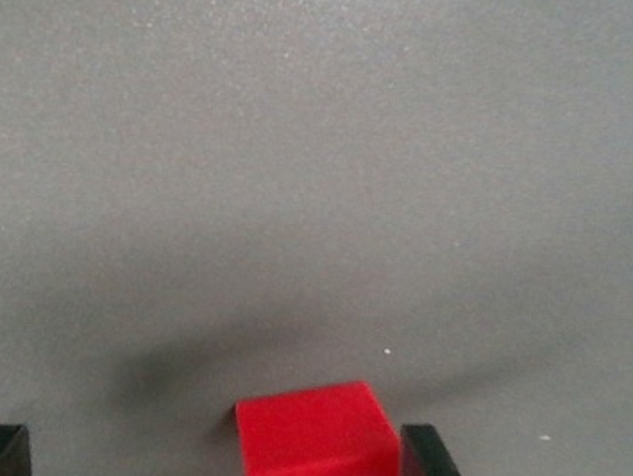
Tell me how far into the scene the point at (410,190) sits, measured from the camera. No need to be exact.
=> Depth: 0.18m.
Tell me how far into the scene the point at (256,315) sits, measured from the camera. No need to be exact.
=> Depth: 0.18m.
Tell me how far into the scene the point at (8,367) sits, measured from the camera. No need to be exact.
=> Depth: 0.17m.
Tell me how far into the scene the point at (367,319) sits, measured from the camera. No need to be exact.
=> Depth: 0.18m.
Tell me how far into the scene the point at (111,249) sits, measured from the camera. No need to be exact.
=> Depth: 0.17m.
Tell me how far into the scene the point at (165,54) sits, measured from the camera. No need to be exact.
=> Depth: 0.16m.
